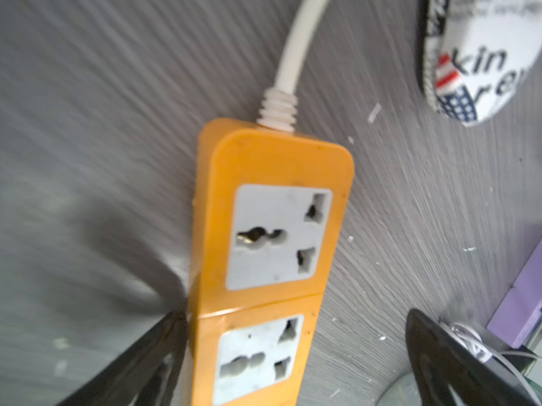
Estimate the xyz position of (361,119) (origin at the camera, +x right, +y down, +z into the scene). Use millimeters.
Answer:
(43, -37, 104)

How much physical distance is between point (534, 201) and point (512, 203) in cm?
5.9

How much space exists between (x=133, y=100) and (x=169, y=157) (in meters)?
0.019

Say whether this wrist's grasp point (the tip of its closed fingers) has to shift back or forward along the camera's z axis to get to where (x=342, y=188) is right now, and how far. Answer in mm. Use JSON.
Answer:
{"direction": "back", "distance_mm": 17}

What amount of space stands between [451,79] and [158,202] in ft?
0.418

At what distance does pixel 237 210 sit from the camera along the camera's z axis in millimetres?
67

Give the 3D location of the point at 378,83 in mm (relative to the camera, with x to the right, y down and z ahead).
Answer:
(51, -52, 101)

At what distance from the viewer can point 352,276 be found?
0.468 ft

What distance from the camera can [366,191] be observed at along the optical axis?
0.400 feet

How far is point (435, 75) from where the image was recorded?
9.6 cm

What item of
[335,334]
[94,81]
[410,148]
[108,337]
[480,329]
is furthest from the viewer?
[480,329]

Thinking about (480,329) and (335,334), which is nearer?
(335,334)

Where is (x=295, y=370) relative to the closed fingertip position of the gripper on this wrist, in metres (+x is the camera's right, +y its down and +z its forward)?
(0.003, 0.022, 0.006)

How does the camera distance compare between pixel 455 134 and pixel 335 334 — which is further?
pixel 335 334

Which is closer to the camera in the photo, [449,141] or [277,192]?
[277,192]

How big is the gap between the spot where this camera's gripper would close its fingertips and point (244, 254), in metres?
0.043

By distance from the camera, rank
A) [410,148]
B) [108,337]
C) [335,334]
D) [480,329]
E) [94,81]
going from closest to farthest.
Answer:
[94,81]
[108,337]
[410,148]
[335,334]
[480,329]

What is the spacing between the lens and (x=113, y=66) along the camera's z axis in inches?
2.65

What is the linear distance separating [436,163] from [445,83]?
58 millimetres

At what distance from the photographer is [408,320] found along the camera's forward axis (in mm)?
91

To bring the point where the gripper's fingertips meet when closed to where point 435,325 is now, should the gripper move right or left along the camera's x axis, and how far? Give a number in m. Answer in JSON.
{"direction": "right", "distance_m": 0.051}

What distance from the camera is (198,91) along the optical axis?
0.077 metres

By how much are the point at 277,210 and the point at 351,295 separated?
0.352ft

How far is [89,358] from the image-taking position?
9.5 cm

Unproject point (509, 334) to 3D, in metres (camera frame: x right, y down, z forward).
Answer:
(0.314, 0.163, 0.277)

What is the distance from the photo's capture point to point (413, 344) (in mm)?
87

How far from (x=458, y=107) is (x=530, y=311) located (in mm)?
344
